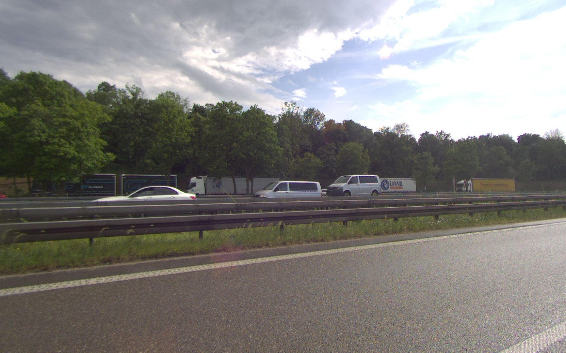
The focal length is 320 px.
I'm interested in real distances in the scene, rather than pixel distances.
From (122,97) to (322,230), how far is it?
7416 cm

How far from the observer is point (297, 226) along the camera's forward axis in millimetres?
8081

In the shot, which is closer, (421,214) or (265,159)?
(421,214)

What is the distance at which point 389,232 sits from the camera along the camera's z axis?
8597 millimetres

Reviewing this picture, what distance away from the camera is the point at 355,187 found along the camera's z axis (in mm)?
25513

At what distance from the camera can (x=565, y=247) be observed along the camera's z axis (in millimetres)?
6870

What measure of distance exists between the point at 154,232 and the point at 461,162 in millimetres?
63702

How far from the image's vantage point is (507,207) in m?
13.2

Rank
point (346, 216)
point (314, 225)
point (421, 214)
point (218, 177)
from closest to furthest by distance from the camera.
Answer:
point (314, 225) → point (346, 216) → point (421, 214) → point (218, 177)

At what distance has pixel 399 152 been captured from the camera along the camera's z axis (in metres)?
76.2

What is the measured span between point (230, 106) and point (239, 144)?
5545 mm

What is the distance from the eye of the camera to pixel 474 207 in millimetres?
11353

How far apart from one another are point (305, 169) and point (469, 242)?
33.7 m

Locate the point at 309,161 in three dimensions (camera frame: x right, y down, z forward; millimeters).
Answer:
(3335, -1748, 39791)

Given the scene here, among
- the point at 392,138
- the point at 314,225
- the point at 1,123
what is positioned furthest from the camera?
the point at 392,138

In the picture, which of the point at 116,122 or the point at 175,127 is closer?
the point at 175,127

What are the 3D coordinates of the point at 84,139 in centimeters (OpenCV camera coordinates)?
(-1796, -321, 2978)

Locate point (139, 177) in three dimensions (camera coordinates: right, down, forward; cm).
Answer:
(-2185, 17, 5004)

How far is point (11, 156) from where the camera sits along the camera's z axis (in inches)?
1101

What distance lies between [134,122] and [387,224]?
186ft

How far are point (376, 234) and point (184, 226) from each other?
4951 mm

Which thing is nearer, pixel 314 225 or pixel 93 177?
pixel 314 225

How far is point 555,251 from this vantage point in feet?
22.0
